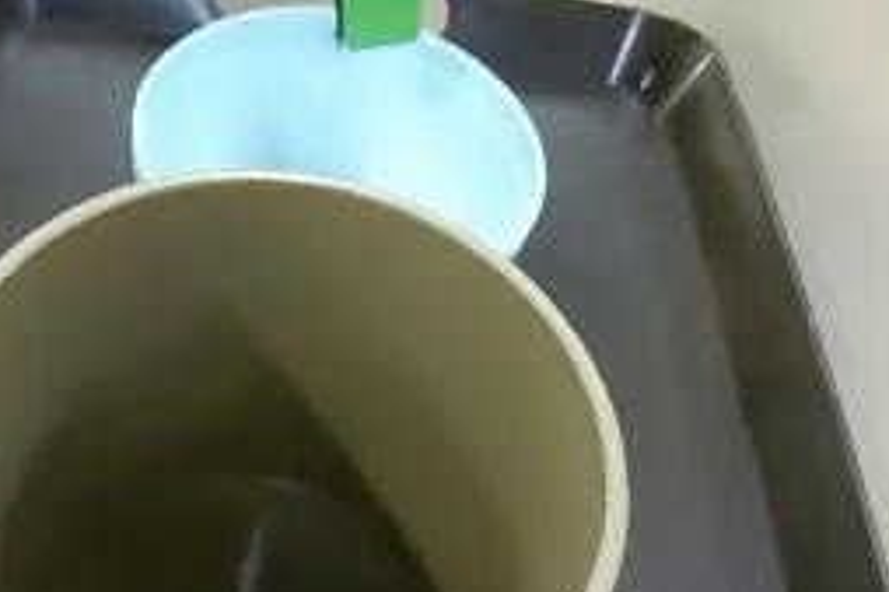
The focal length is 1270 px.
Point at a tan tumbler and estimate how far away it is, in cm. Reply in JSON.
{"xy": [271, 464], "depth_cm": 23.1}
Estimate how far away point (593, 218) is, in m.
0.414
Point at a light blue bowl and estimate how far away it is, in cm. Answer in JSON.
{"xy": [257, 92], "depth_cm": 34.2}
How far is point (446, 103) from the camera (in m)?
0.351
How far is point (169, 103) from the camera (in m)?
0.333
